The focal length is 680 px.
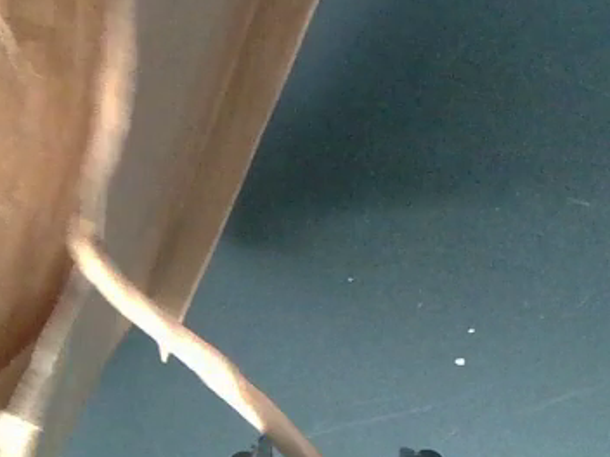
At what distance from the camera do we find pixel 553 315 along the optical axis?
321mm

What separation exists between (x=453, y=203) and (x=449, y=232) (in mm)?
16

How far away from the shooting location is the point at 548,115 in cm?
32.9

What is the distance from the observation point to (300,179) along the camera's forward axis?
41.9 cm

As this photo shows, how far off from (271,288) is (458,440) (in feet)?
0.48

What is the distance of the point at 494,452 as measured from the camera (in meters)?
0.33

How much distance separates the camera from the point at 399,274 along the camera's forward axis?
14.68 inches

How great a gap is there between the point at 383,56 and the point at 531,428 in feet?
0.71

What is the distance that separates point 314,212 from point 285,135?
0.05 meters

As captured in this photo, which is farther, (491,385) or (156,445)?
(156,445)

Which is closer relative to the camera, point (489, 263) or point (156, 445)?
point (489, 263)

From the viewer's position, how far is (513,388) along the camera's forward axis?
33.0 cm

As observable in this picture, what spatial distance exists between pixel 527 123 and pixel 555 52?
0.04 meters

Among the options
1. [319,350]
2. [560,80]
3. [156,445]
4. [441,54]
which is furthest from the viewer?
[156,445]

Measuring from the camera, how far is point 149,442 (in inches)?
19.20

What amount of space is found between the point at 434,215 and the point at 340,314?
3.20 inches

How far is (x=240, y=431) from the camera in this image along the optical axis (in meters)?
0.44

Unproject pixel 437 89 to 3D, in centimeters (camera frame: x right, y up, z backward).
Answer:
(7.1, 7.5, -36.6)

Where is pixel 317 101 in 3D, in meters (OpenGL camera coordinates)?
(0.008, 0.077, -0.414)

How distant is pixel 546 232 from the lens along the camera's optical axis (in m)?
0.33

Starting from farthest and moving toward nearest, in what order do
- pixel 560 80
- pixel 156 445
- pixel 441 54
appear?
pixel 156 445 → pixel 441 54 → pixel 560 80

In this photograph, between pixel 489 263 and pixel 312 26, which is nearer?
pixel 489 263

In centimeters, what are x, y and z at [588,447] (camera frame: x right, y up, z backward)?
(13.1, -10.1, -30.7)
